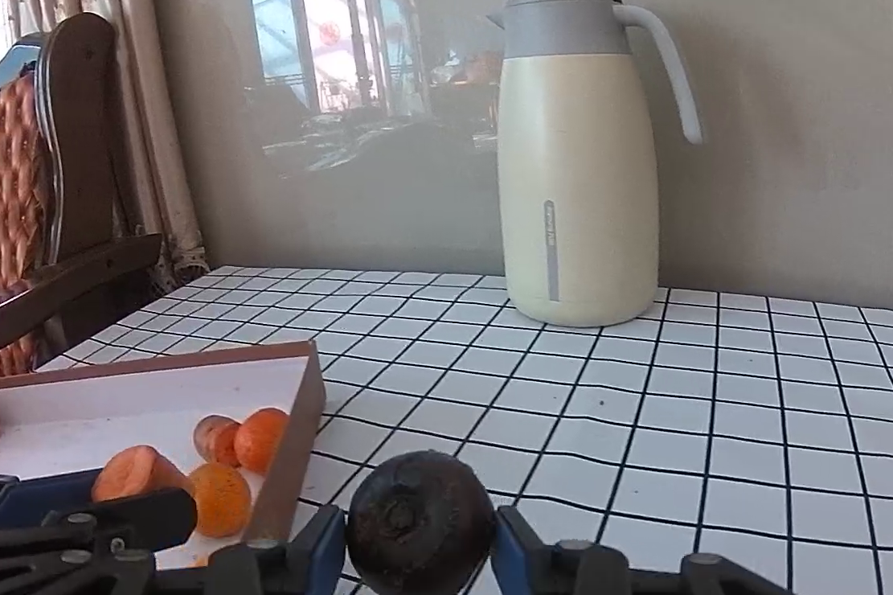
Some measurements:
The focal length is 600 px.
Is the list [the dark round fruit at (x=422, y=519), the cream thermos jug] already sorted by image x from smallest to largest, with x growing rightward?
Yes
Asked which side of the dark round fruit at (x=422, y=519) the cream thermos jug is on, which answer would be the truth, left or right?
Right
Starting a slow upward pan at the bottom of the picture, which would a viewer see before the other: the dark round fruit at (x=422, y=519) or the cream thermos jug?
The dark round fruit
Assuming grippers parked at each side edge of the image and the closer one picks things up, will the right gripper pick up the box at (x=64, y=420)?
No
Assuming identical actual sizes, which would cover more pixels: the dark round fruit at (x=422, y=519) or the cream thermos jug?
The dark round fruit
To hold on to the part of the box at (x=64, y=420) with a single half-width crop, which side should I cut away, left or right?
Right
